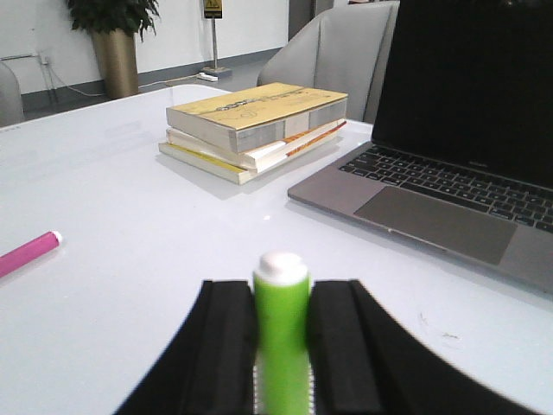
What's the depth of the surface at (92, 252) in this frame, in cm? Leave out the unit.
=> 38.8
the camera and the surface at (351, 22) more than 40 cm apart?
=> Yes
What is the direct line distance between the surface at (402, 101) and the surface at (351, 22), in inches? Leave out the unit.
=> 19.0
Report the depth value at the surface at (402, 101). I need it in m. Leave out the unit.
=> 0.577
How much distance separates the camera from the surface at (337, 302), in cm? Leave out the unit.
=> 10.4
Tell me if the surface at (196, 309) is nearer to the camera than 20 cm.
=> Yes
